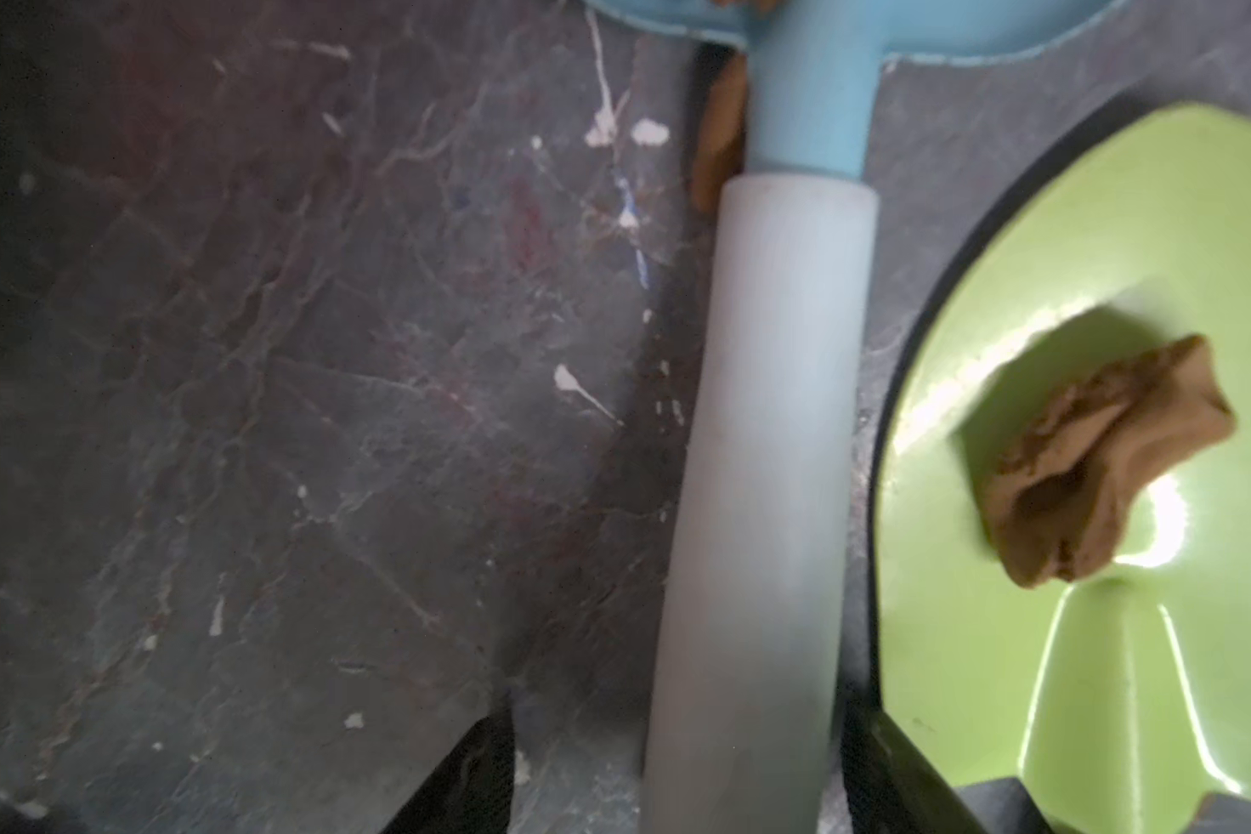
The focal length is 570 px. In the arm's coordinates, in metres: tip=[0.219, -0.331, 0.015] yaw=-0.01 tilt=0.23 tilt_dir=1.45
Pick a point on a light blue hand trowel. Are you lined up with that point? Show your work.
Light blue hand trowel: pixel (921, 2)
Where the gripper would land: (679, 751)
Error right in the image: about 0.028 m
Error up in the image: about 0.101 m
Image right, in the arm's axes = (cos(yaw), sin(yaw)) = (cos(-0.01), sin(-0.01)) = (1.000, -0.010)
Image up, in the arm's axes = (-sin(yaw), cos(yaw)) = (0.010, 1.000)
Move = error right * image right + error up * image up = 0.028 * (1.000, -0.010) + 0.101 * (0.010, 1.000) = (0.029, 0.101) m
Target = tip + move = (0.219, -0.331) + (0.029, 0.101) = (0.248, -0.230) m
Length of the move = sqrt(0.029^2 + 0.101^2) = 0.105 m
Lined up (within 0.02 m)? 0.105 >= 0.02, so no
